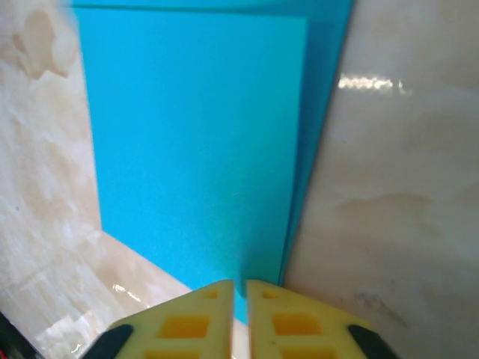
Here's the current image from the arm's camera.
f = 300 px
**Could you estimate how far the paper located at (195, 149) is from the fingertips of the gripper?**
~4.8 cm

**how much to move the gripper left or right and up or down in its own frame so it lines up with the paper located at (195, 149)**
left by 1.4 cm / up by 4.2 cm

